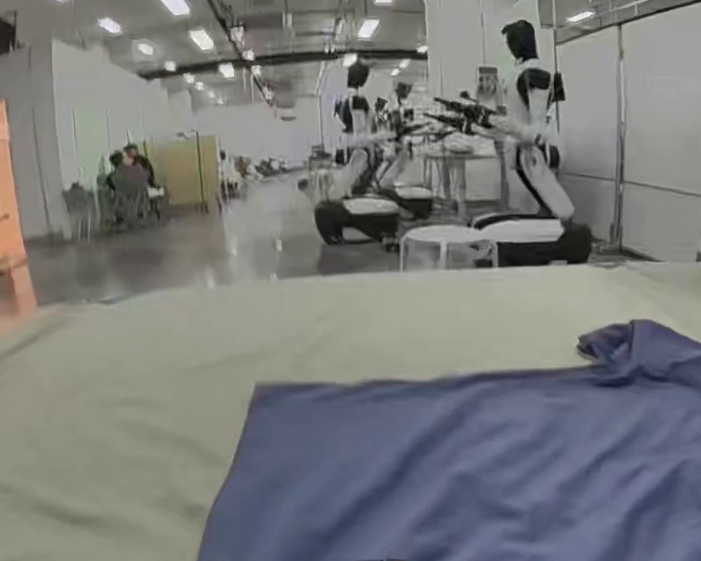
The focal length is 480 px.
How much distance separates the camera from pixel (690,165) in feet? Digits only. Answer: 8.2
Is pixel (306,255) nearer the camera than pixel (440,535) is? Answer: no
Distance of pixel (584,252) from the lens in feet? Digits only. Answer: 8.7
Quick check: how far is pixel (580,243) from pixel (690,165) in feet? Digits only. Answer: 3.1
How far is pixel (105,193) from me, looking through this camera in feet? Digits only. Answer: 21.8
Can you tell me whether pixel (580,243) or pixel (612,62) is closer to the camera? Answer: pixel (580,243)
